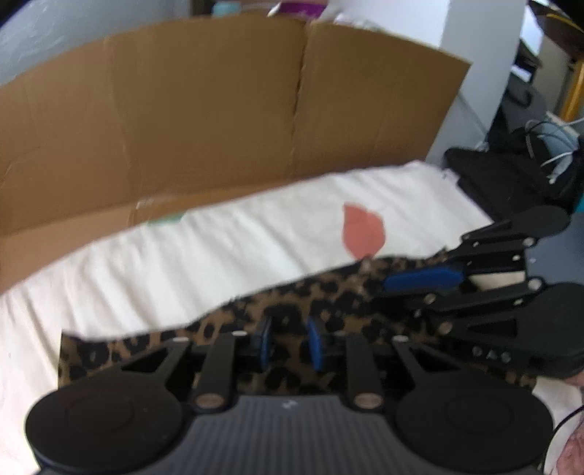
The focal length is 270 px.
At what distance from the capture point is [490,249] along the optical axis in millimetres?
136

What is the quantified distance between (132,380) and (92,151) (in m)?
0.31

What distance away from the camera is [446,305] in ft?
0.41

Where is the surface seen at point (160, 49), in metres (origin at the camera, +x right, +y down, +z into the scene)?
(-0.133, -0.212, 0.194)

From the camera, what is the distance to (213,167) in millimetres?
322

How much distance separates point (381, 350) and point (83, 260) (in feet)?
0.91

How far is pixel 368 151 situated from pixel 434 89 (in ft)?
0.45

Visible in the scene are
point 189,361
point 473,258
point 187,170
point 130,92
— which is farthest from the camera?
point 187,170

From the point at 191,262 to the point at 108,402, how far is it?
7.72 inches

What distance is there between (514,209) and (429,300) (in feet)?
1.06

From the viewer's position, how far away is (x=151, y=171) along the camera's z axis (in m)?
0.30

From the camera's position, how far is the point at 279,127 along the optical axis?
1.024 ft

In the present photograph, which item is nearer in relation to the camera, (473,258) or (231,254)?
(473,258)

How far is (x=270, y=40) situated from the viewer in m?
0.22

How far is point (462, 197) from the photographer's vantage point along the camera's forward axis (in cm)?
33.2

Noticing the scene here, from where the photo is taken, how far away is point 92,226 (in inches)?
11.21

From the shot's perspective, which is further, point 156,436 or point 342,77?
point 342,77

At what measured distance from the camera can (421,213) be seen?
0.30 metres

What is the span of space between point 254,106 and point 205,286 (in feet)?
0.69

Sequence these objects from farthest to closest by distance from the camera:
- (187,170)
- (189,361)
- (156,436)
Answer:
(187,170), (189,361), (156,436)

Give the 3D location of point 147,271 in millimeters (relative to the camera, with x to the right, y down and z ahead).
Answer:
(-130, 13, 224)

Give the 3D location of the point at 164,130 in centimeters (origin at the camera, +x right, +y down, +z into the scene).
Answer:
(-14.3, -14.5, 26.4)

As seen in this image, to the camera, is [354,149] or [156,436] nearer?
[156,436]
